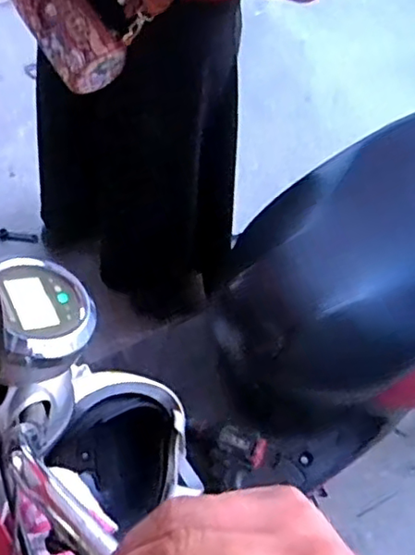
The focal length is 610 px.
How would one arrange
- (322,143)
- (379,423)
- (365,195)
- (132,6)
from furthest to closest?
(322,143), (379,423), (365,195), (132,6)

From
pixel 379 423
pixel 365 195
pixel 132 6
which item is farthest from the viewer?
pixel 379 423

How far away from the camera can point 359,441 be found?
3.436 feet

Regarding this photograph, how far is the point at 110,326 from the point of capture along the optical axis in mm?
1476

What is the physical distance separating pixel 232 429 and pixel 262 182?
90.5 cm

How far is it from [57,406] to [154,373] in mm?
620

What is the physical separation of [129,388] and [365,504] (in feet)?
2.410

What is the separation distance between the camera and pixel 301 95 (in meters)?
1.865

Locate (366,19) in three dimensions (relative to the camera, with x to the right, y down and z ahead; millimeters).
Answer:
(533, -862, 1982)

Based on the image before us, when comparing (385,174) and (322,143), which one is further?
(322,143)

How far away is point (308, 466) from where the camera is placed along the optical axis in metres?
1.084

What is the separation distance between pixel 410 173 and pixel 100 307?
872 millimetres

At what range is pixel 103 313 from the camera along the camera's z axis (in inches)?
59.02

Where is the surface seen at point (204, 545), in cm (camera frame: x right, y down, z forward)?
(-0.1, 9.0, 21.4)

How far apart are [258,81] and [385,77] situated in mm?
408

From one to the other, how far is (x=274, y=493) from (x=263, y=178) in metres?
1.586

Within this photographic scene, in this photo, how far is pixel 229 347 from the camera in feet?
2.932

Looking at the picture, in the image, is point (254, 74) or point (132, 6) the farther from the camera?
point (254, 74)

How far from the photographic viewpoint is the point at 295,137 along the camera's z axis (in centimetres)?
182.4

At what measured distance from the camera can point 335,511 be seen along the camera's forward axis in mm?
1300

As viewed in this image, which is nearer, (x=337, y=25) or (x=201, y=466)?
(x=201, y=466)

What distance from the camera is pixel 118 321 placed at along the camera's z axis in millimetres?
1465

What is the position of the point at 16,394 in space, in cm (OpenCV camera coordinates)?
(-17.1, 10.4, 55.1)
